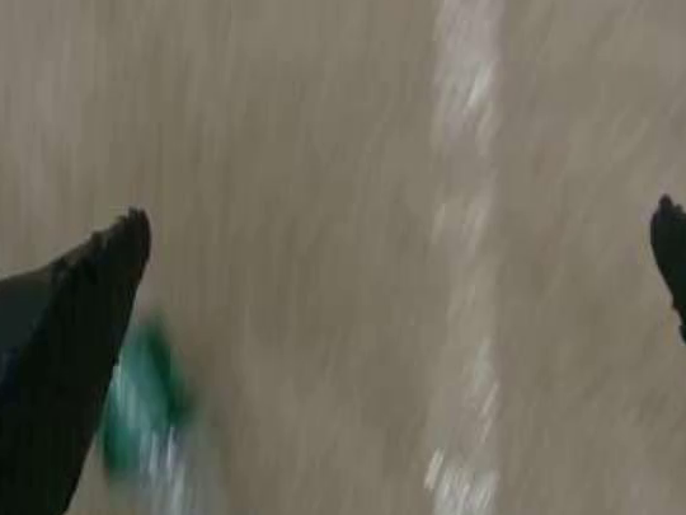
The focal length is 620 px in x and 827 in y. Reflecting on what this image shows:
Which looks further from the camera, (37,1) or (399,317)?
(37,1)

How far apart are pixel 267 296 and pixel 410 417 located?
116mm

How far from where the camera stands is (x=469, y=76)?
0.445m

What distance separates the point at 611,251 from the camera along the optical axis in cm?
40.3

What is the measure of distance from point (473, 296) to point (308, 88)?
0.169 metres

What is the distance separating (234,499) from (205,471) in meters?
0.025

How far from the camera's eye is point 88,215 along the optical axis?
463 millimetres

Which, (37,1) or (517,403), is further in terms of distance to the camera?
(37,1)

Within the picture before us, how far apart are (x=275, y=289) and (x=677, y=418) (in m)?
0.264

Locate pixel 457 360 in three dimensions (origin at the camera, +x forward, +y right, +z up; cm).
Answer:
(40.1, 7.5, -5.0)

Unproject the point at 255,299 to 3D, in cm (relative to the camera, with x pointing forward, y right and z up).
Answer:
(43.0, -6.0, -2.1)

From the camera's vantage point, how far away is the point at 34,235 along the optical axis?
0.466m

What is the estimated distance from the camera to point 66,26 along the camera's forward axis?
0.506 meters

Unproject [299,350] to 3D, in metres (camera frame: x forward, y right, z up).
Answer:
(0.418, -0.029, -0.046)

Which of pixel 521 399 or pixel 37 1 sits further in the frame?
pixel 37 1

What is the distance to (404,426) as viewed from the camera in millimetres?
397

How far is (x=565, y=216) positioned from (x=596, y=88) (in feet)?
0.252

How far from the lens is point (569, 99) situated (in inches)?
16.96

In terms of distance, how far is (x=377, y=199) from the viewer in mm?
434

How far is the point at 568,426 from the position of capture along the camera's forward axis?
38.3 centimetres

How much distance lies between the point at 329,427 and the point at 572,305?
0.552ft
